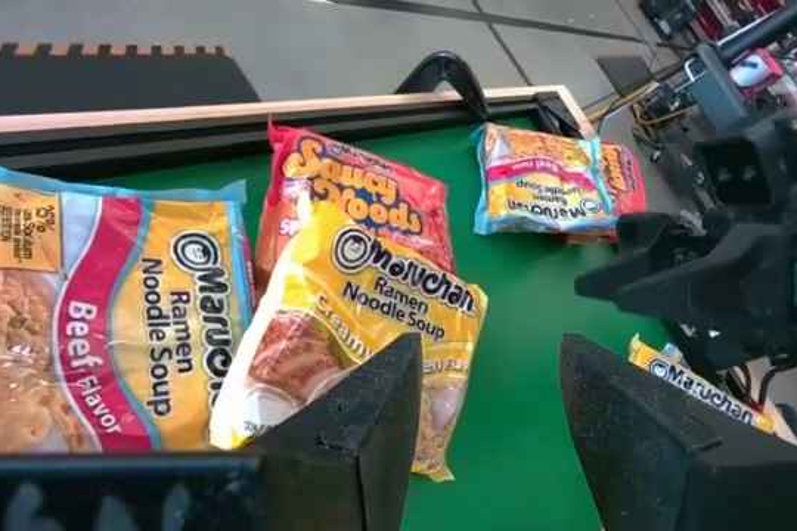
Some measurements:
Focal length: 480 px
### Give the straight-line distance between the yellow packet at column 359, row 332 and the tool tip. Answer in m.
0.136m

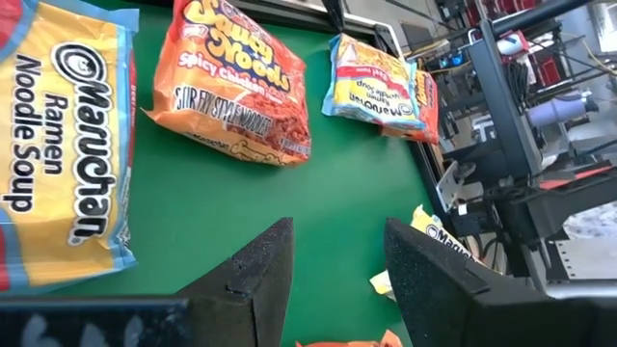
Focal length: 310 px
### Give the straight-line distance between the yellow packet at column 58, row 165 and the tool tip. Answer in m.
0.123m

